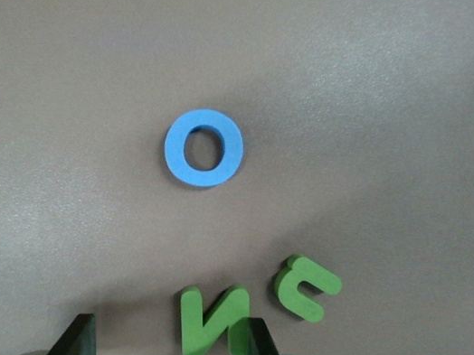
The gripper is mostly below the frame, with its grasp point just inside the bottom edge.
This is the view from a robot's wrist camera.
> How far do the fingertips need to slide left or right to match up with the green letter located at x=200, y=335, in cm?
1.4 right
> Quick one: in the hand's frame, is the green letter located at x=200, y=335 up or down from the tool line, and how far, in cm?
0.8 up
